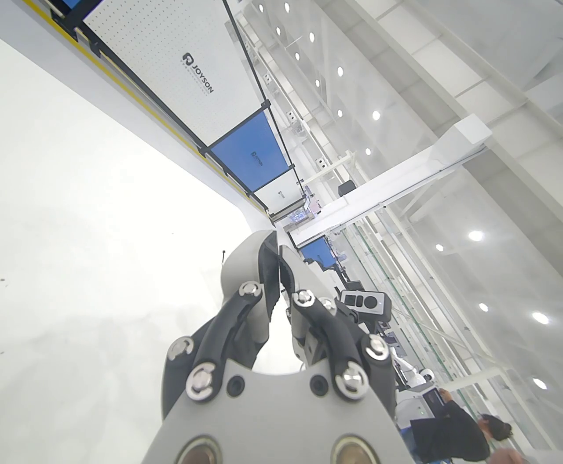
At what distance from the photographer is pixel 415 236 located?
4.58m

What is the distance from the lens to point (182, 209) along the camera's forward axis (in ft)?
1.29

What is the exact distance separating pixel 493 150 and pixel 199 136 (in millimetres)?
3293

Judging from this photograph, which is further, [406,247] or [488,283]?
[406,247]

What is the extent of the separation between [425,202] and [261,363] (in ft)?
15.26

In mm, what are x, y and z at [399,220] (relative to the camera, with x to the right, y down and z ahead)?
(2899, -567, 4752)

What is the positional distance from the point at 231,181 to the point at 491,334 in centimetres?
538.3

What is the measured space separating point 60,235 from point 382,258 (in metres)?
6.06

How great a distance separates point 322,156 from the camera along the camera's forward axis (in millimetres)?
5312

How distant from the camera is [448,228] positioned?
3.59 m

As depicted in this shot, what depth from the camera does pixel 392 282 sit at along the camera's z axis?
5.24m

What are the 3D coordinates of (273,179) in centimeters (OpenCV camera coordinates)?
(-6.7, -107.2, 329.9)

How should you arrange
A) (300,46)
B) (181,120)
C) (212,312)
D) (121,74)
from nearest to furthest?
(212,312)
(121,74)
(181,120)
(300,46)

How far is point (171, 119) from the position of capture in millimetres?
1886

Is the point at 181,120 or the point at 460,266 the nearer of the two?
the point at 181,120

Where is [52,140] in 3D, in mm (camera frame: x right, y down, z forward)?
(-253, -117, 214)

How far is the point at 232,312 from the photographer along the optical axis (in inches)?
3.31

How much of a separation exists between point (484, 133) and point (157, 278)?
3299mm

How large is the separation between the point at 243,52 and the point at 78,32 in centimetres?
111.3

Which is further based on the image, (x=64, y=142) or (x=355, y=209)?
(x=355, y=209)

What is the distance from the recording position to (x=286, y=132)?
206.72 inches

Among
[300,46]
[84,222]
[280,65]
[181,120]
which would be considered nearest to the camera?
[84,222]

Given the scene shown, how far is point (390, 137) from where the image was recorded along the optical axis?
3734 mm
